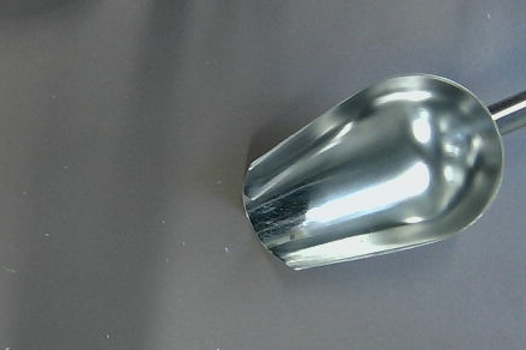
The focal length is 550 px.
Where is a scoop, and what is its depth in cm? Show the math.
Location: (374, 174)
Edges: (396, 76), (433, 241)
Apparent size = √((433 - 396)² + (241 - 76)²) = 169 px
True size ≈ 10.3 cm
Depth = focal length × true size / apparent size = 550 × 10.3 / 169 = 33.5 cm
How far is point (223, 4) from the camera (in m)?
0.364
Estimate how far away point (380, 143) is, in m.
0.337
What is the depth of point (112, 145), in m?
0.361
